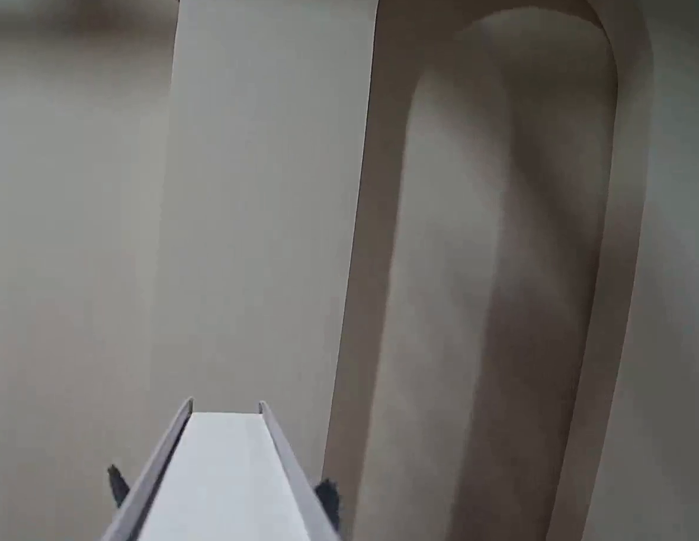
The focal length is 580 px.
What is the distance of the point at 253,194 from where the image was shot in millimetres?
1478

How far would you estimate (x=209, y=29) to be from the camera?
4.816ft

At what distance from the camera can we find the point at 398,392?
1744 millimetres

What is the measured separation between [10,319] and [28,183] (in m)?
0.399

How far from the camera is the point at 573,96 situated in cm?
186.1

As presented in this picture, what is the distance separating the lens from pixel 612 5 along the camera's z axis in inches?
70.45

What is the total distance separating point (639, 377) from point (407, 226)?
2.525 feet

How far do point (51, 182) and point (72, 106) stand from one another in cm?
22.1

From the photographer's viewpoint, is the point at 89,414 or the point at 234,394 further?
the point at 89,414

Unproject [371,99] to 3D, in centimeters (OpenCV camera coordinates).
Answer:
(6.9, -48.3, 174.5)

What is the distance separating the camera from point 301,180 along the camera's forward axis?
1.502 metres

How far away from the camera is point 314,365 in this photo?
149.9 cm

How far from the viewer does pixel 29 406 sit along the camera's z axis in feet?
4.999

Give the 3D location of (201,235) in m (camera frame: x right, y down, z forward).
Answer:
(-0.359, -0.098, 1.451)

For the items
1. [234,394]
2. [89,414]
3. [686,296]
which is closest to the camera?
[234,394]

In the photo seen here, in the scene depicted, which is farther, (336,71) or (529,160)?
(529,160)

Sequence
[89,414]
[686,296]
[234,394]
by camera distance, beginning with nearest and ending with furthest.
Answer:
[234,394] < [89,414] < [686,296]

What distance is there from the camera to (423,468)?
175.5cm

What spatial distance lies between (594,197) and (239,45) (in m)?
1.117

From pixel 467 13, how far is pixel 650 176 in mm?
683

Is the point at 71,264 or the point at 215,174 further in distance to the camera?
the point at 71,264

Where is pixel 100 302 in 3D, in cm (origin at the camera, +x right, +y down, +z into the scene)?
(-69.9, 7.0, 157.3)

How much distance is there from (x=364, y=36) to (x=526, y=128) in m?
0.579
